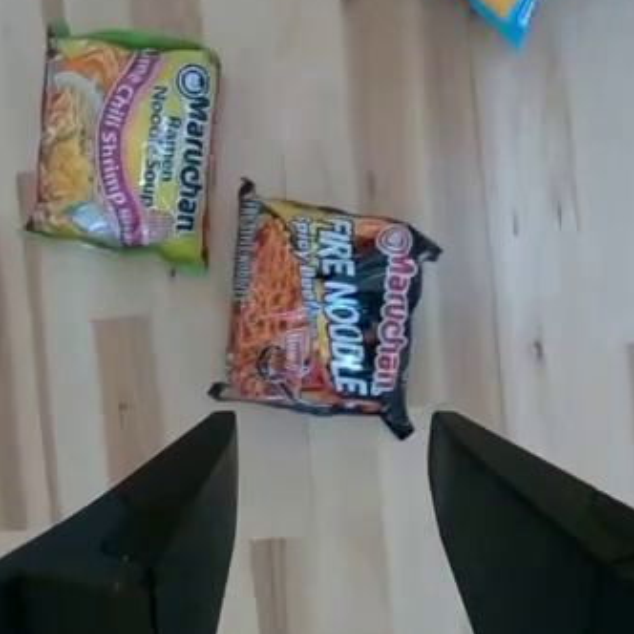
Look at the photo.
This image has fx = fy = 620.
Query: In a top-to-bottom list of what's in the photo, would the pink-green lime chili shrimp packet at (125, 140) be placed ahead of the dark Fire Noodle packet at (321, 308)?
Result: yes
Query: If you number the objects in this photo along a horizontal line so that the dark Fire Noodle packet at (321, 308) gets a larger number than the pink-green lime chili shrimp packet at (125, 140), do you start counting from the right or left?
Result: left
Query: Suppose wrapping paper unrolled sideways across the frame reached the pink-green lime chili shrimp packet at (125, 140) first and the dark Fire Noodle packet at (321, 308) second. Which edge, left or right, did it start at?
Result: left
